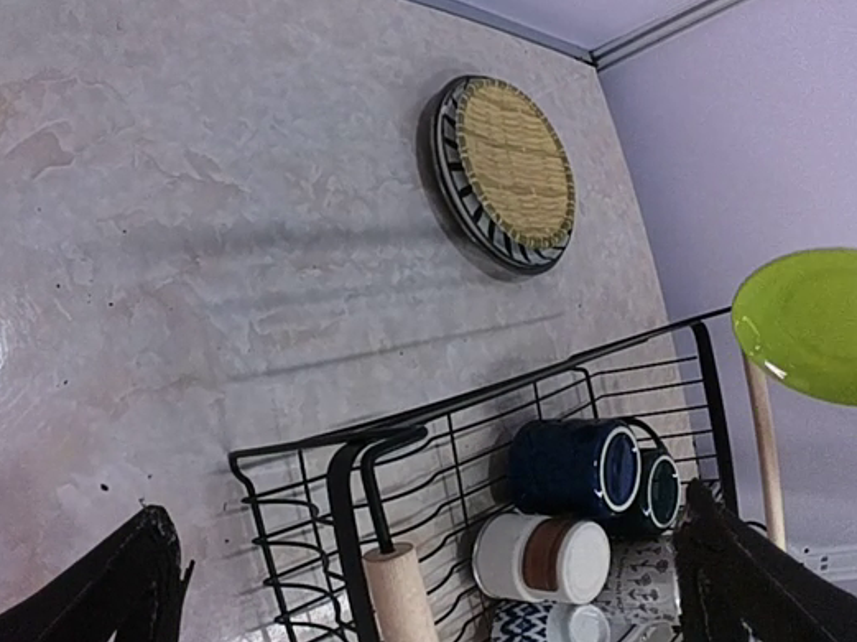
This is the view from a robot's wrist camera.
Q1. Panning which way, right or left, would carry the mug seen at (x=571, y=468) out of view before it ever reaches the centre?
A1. left

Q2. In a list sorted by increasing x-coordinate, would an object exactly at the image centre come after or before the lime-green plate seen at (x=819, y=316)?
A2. before

